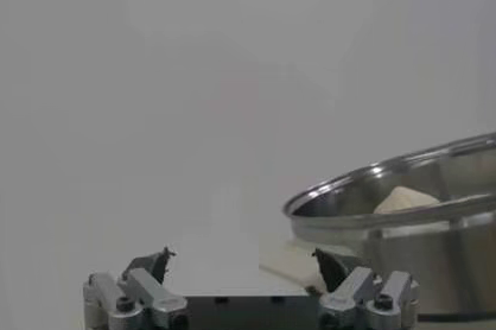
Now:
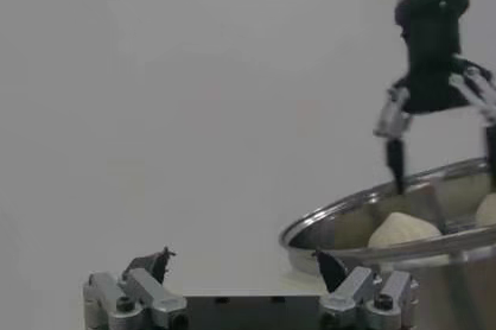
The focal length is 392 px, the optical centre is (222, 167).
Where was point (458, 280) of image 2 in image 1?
[457, 246]
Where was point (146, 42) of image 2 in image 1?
[153, 15]
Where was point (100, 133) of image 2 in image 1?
[107, 107]
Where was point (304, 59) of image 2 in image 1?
[312, 35]
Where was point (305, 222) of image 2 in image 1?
[309, 195]
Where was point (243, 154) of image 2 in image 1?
[250, 131]
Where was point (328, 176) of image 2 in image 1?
[334, 153]
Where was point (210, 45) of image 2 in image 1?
[218, 20]
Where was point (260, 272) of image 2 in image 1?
[264, 247]
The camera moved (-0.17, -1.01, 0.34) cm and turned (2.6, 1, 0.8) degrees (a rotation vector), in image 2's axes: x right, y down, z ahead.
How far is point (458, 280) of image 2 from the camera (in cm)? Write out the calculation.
In image 1: (457, 246)
Lens distortion: small
Corrected for the turn = (457, 246) rotated by (-2.6, -1, -0.8) degrees = (451, 261)
Shift in y = 261 − 280 = -19 px
Pixels from centre = 261 − 167 = 94 px
Depth = (focal length × move down − pixels from centre × move ahead) / shift = (392 × (-1.01) − 94 × 0.34) / (-19) = (-395.92 − 31.96) / (-19) = -427.88 / (-19) = 22.5 cm
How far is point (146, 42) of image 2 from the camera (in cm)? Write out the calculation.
In image 1: (153, 15)
Lens distortion: small
Corrected for the turn = (153, 15) rotated by (-2.6, -1, -0.8) degrees = (145, 36)
Shift in y = 36 − 42 = -6 px, too small to triangulate
Estimated depth ≈ 61.4 cm
